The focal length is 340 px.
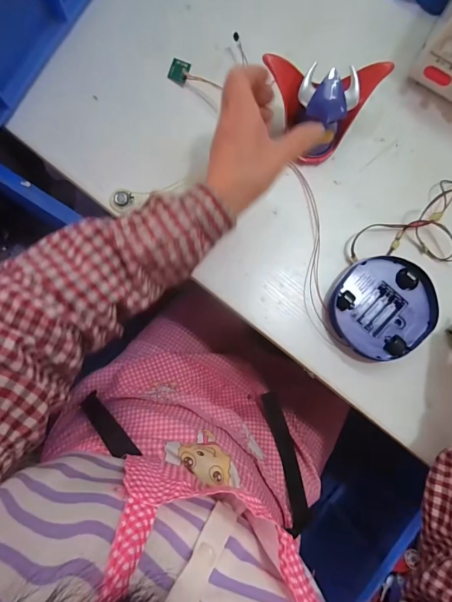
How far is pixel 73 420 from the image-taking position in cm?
46.0

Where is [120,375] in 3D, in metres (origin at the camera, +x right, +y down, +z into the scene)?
(-0.153, 0.108, 0.490)

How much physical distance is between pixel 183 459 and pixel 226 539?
0.113m

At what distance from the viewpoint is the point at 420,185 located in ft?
1.341

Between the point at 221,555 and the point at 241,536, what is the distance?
0.084 feet

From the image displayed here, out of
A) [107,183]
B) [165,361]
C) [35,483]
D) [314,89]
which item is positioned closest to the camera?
[35,483]

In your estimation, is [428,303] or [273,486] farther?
[273,486]

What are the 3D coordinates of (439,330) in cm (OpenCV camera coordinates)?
(24.7, 3.5, 39.0)

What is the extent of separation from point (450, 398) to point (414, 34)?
0.443m

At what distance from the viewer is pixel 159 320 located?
22.01 inches

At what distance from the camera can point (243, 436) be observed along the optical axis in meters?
0.493

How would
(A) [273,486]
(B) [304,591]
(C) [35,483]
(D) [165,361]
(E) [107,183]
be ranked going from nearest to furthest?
(C) [35,483] → (B) [304,591] → (E) [107,183] → (A) [273,486] → (D) [165,361]

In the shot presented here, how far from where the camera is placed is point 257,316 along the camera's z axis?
1.250 feet

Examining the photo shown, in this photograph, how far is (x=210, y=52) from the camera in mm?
405

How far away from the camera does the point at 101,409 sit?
1.415 feet

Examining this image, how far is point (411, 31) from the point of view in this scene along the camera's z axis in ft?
1.372

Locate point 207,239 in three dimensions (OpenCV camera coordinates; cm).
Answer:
(-1.6, -5.3, 29.1)

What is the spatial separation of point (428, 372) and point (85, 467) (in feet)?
1.204

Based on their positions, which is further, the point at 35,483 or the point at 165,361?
the point at 165,361

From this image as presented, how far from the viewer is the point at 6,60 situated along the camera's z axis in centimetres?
34.3

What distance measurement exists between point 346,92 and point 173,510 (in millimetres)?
409

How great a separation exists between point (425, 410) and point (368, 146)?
31.6cm

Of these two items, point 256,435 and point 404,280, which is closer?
point 404,280
